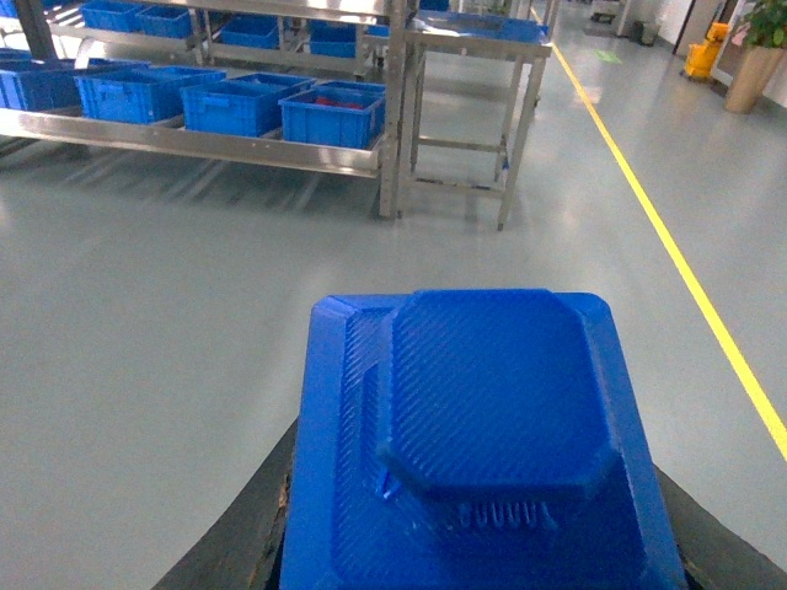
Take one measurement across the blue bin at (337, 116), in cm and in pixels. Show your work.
Physical span ≈ 37.2 cm
Endpoints: (283, 111), (377, 121)
Span in the image = √((377 - 283)² + (121 - 111)²) = 95 px
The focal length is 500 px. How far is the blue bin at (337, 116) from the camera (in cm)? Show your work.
Distance from the camera = focal length × physical span / span in the image = 500 × 37.2 / 95 = 195.8 cm
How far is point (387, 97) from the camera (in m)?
1.903
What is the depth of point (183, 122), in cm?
212.4
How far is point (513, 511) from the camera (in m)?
0.060
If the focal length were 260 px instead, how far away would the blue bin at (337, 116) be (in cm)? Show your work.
Distance from the camera = focal length × physical span / span in the image = 260 × 37.2 / 95 = 101.8 cm
